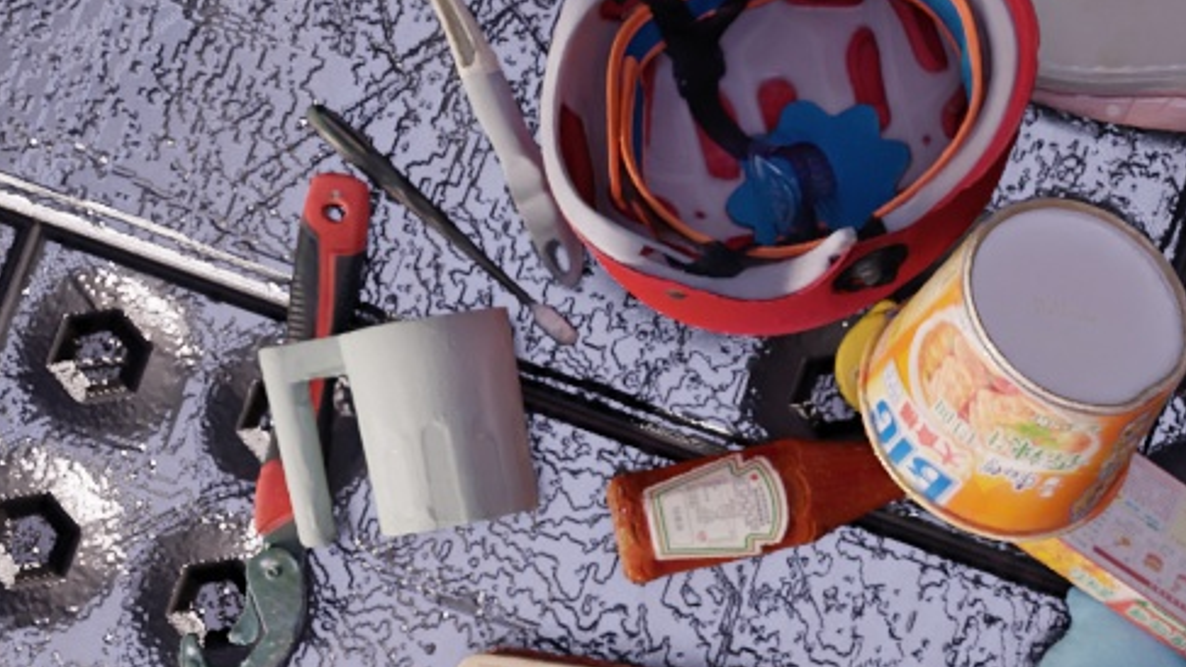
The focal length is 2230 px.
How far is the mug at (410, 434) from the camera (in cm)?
110.8
